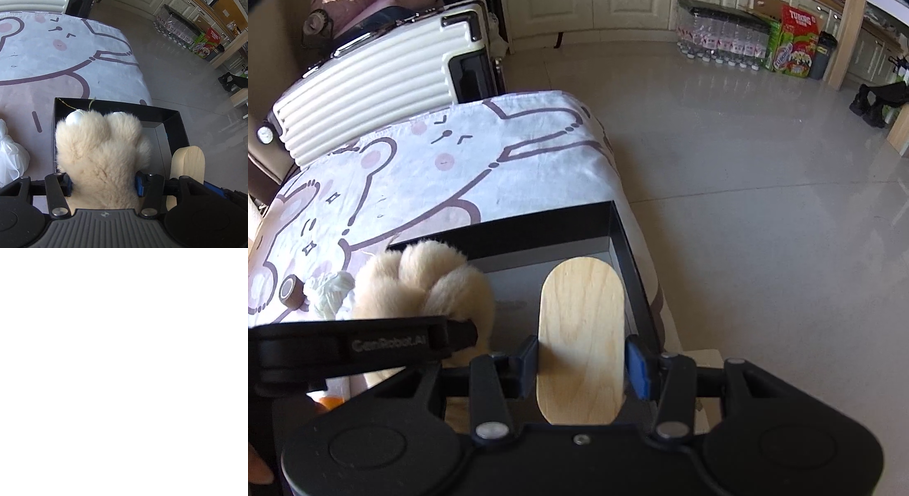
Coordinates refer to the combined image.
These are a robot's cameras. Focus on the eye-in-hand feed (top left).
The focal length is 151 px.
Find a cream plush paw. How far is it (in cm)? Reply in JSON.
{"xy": [99, 146], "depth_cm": 11.0}
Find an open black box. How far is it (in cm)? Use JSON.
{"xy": [172, 114], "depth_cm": 23.9}
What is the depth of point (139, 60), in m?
0.703
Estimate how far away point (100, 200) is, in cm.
9.6
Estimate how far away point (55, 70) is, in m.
0.259
